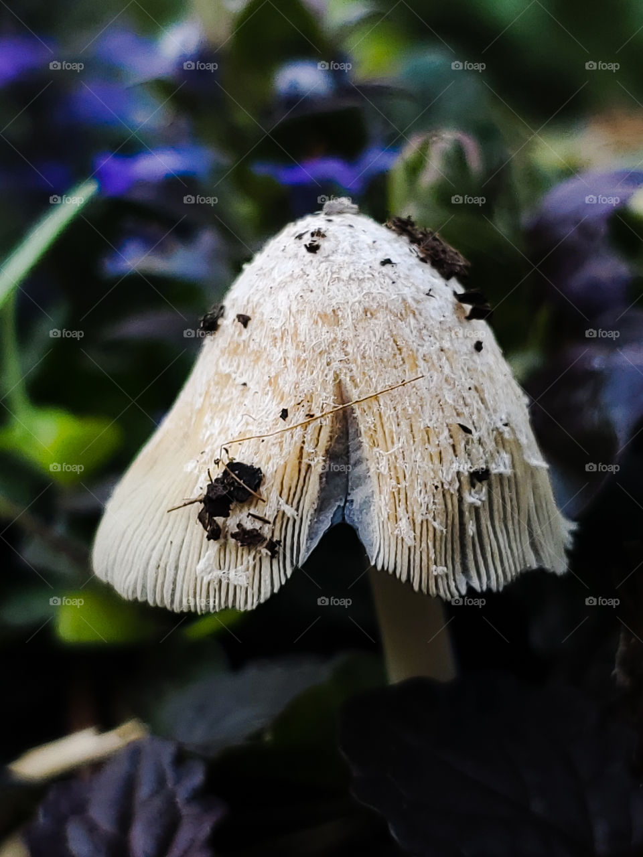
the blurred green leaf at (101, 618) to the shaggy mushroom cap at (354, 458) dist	1.6 inches
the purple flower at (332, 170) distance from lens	4.2 inches
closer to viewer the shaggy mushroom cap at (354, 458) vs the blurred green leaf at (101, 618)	the shaggy mushroom cap
